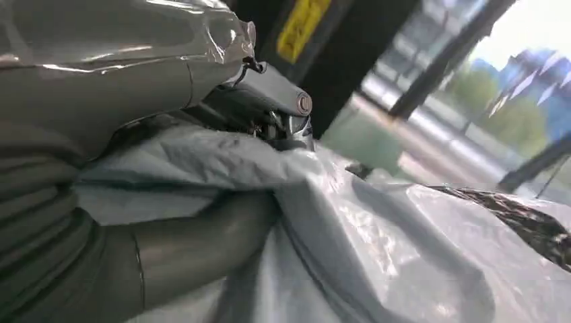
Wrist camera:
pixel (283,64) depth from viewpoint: 0.20 meters
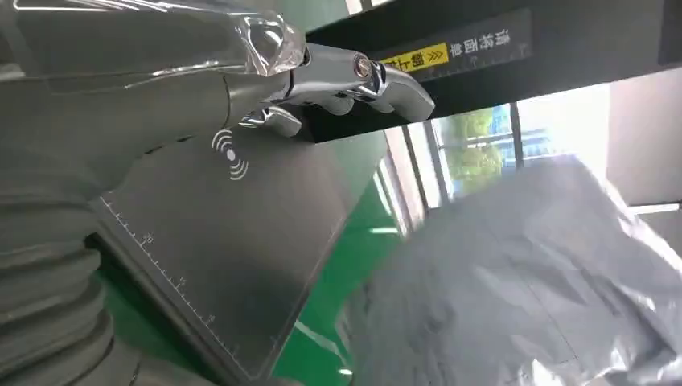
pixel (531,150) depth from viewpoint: 1.43 meters
